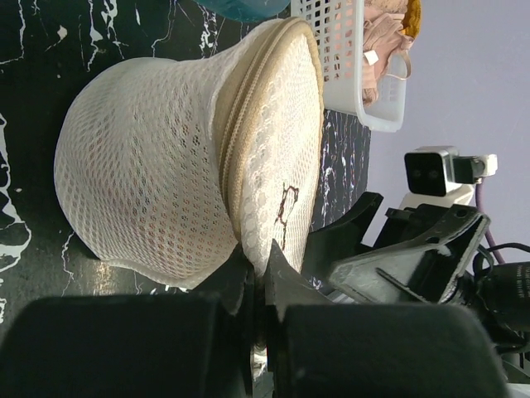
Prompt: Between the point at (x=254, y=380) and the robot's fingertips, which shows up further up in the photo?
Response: The robot's fingertips

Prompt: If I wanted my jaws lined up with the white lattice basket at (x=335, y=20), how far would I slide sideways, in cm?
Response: 7.6 cm to the right

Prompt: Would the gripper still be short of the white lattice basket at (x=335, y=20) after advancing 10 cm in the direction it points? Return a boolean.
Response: True

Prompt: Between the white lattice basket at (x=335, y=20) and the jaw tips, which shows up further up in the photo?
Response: The white lattice basket at (x=335, y=20)

